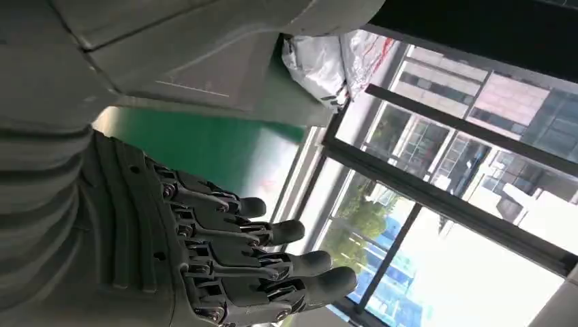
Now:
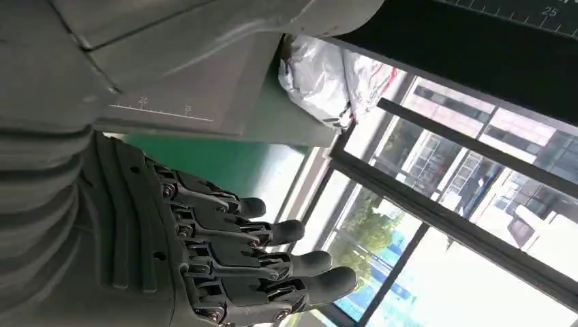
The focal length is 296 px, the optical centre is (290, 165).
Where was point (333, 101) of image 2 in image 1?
[331, 79]
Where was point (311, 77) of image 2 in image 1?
[312, 55]
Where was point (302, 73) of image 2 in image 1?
[304, 51]
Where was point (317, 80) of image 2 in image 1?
[318, 57]
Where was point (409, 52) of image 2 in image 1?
[403, 21]
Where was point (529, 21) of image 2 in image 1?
out of view
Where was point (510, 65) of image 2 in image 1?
[489, 26]
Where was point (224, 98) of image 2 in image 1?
[237, 74]
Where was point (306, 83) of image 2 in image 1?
[308, 61]
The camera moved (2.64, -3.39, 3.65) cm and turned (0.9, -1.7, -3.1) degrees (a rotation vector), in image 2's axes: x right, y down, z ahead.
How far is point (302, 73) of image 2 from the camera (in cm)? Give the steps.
Match in image 1: (304, 51)
Lens distortion: small
Without the rotation = (304, 51) rotated by (-0.9, 1.7, 3.1) degrees = (319, 57)
Shift in x = 319 − 302 = 17 px
Pixels from centre = 319 − 290 = 29 px
Depth = (focal length × move right − pixels from centre × move ahead) / shift = (296 × 2.64 − 29 × 3.65) / 17 = (781.44 − 105.85) / 17 = 675.59 / 17 = 39.7 cm
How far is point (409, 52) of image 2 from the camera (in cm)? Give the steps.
Match in image 1: (403, 21)
Lens distortion: small
Without the rotation = (403, 21) rotated by (-0.9, 1.7, 3.1) degrees = (420, 32)
Shift in y = 32 − 52 = -20 px
Pixels from centre = 32 − 165 = -133 px
Depth = (focal length × move down − pixels from centre × move ahead) / shift = (296 × (-3.39) − (-133) × 3.65) / (-20) = (-1003.44 − (-485.45)) / (-20) = -517.99 / (-20) = 25.9 cm
